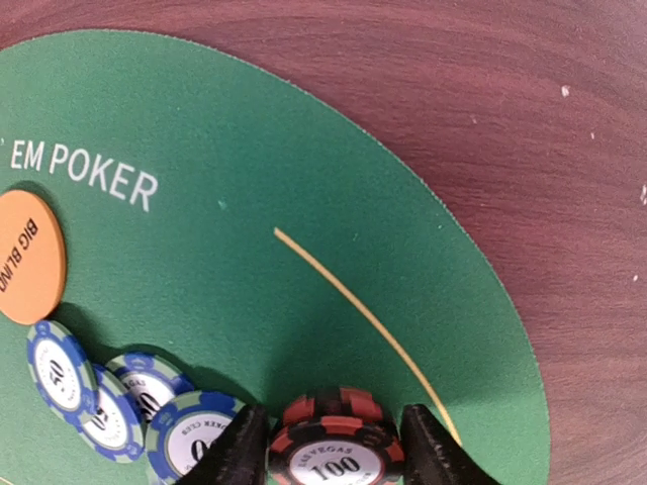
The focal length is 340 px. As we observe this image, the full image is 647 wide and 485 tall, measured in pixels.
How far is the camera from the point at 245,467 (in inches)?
2.87

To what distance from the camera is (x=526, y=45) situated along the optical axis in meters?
0.097

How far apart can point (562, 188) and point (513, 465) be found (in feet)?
0.364

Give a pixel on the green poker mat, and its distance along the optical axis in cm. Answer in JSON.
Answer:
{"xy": [254, 152], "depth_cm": 9.3}

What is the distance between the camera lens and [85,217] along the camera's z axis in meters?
0.092

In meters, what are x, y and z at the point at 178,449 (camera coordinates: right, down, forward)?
(-0.046, 0.064, 0.085)

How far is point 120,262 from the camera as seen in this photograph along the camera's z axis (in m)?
0.093

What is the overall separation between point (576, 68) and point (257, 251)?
0.138 m

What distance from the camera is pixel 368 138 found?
0.095 metres

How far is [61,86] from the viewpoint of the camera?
3.46 inches

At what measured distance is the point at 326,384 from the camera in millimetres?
98

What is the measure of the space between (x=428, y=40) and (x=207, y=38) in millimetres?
71

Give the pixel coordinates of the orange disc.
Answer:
(25, 258)

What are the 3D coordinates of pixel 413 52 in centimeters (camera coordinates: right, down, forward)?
(2.7, -6.0, 9.5)

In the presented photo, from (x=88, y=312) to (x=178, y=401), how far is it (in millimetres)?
43

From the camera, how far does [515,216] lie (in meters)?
0.100
